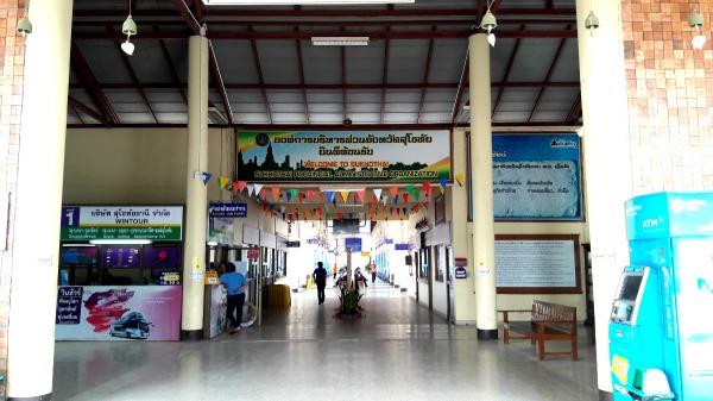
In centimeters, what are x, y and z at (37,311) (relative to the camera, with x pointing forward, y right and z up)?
(513, -301, -104)

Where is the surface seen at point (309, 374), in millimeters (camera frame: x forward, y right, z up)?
(6672, -577, -2132)

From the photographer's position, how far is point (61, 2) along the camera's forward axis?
5.49 m

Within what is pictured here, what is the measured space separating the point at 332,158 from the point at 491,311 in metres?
4.45

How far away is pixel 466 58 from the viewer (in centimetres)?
1113

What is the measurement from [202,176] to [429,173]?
4.62m

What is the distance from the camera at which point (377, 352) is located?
26.6 ft

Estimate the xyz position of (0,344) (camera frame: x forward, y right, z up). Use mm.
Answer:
(5055, -3314, -1339)

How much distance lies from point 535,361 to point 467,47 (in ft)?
21.0

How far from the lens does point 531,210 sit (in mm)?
11758

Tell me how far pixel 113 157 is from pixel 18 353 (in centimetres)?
730

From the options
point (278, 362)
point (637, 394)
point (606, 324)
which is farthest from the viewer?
point (278, 362)

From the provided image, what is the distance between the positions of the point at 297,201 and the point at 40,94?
9.95m

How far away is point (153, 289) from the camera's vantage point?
9.50 meters

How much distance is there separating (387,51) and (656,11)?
6552 millimetres

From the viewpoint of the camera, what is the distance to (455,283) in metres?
11.5

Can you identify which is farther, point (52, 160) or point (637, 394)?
point (52, 160)

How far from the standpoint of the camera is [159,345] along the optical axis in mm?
8945

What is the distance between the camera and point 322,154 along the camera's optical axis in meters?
11.4

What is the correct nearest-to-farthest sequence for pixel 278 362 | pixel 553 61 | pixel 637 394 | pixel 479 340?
pixel 637 394, pixel 278 362, pixel 479 340, pixel 553 61

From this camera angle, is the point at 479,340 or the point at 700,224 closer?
the point at 700,224

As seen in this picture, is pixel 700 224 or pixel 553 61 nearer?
pixel 700 224

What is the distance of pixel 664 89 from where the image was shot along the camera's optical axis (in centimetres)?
504
